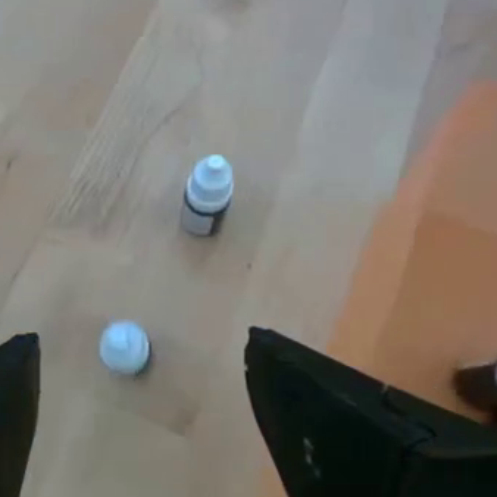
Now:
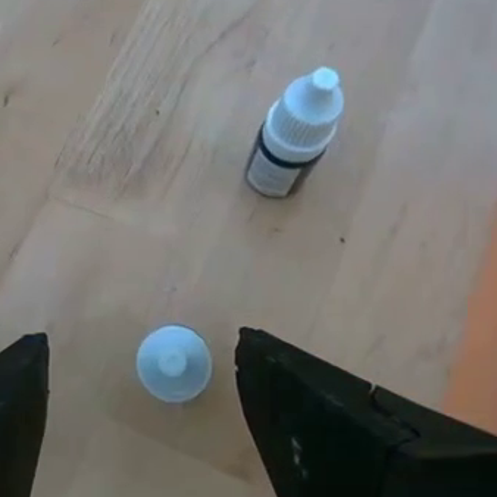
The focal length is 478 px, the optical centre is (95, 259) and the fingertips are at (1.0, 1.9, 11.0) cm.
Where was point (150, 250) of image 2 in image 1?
[114, 273]
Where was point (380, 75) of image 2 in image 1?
[274, 149]
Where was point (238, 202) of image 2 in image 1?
[176, 239]
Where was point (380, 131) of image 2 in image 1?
[276, 187]
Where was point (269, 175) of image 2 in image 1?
[194, 221]
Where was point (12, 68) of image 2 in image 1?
[13, 142]
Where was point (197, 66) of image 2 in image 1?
[148, 142]
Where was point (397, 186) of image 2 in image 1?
[286, 227]
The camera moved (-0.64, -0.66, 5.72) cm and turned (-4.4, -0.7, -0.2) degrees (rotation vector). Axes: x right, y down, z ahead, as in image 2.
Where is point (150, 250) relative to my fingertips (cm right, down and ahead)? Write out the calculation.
Match in image 1: (114, 273)
Lens distortion: small
Without the rotation = (114, 273) rotated by (4.4, 0.7, 0.2) degrees = (120, 236)
Parallax in x = 120 − 150 = -30 px
Pixels from centre = 120 − 95 = 25 px
Depth = (focal length × move right − pixels from centre × move ahead) / parallax = (478 × (-0.64) − 25 × 5.72) / (-30) = (-305.92 − 143) / (-30) = -448.92 / (-30) = 15.0 cm
Right of the camera = (x − centre x) × depth / focal length = (150 − 95) × 15.0 / 478 = 1.7 cm
Down from the camera = (y − centre y) × depth / focal length = (250 − 259) × 15.0 / 478 = -0.3 cm
From the fingertips = (right, down, depth) − fingertips = (1.7, -0.3, 15.0) − (1.0, 1.9, 11.0) = (0.7, -2.2, 4.0) cm
Would the fingertips close on that exact spot? no
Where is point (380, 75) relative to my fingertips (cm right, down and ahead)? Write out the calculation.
Match in image 1: (274, 149)
Lens distortion: small
Without the rotation = (274, 149) rotated by (4.4, 0.7, 0.2) degrees = (285, 110)
Parallax in x = 285 − 380 = -95 px
Pixels from centre = 285 − 95 = 190 px
Depth = (focal length × move right − pixels from centre × move ahead) / parallax = (478 × (-0.64) − 190 × 5.72) / (-95) = (-305.92 − 1086.8) / (-95) = -1392.72 / (-95) = 14.7 cm
Right of the camera = (x − centre x) × depth / focal length = (380 − 95) × 14.7 / 478 = 8.8 cm
Down from the camera = (y − centre y) × depth / focal length = (75 − 259) × 14.7 / 478 = -5.7 cm
From the fingertips = (right, down, depth) − fingertips = (8.8, -5.7, 14.7) − (1.0, 1.9, 11.0) = (7.8, -7.6, 3.7) cm
Would the fingertips close on that exact spot? no
